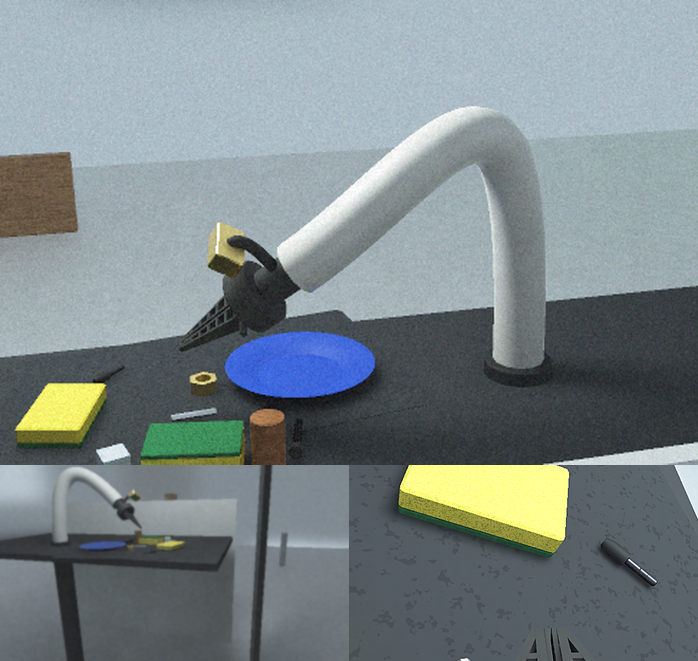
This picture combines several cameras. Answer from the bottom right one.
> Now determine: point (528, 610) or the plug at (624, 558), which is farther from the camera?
plug at (624, 558)
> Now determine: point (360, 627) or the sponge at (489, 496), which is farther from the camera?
sponge at (489, 496)
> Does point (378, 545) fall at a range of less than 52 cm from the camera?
yes
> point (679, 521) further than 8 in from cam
yes
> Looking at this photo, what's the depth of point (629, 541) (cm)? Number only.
32.1
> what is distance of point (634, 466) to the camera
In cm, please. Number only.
38.1
